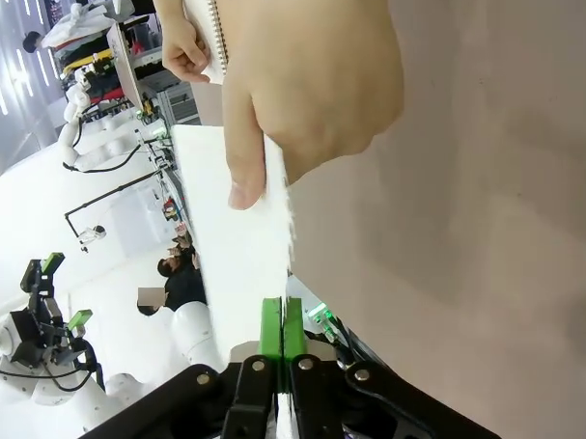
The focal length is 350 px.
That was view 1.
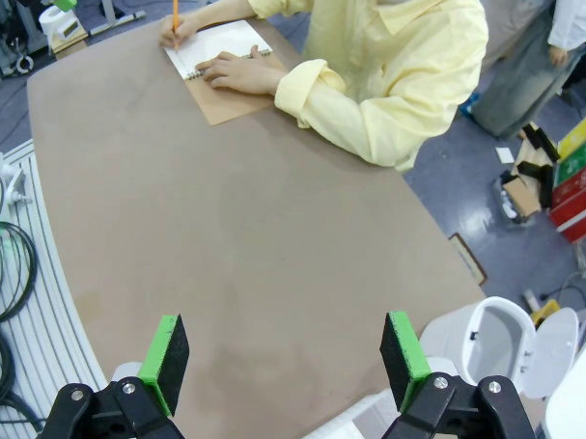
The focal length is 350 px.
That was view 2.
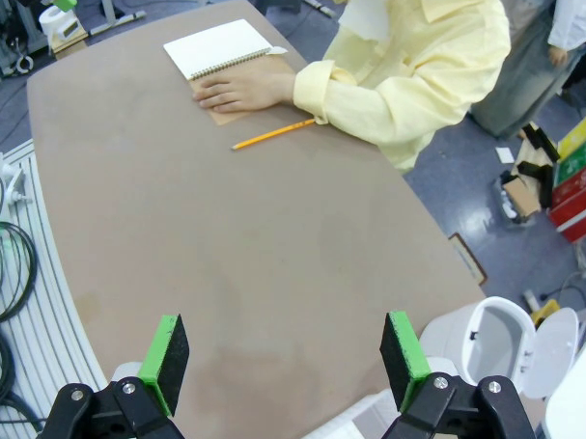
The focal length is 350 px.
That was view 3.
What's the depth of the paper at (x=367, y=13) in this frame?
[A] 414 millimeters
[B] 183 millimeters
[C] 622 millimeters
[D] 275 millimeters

C

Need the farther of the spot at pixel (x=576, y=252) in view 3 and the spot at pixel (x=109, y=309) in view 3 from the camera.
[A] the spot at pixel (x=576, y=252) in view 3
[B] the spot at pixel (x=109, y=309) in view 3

A

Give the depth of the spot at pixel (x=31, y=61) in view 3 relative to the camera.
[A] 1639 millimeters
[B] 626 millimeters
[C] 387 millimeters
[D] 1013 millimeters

A

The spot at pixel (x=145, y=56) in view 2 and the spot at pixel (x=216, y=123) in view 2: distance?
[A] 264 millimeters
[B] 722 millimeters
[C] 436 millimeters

A

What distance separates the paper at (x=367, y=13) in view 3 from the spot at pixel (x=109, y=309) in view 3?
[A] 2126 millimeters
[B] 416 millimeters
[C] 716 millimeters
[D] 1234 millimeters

C

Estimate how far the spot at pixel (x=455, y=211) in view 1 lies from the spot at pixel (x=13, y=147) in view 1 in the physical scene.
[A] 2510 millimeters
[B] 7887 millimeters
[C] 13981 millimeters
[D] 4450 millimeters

D

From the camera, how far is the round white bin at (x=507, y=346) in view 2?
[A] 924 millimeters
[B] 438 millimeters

B

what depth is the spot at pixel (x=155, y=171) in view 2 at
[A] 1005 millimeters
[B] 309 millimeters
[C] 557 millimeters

C

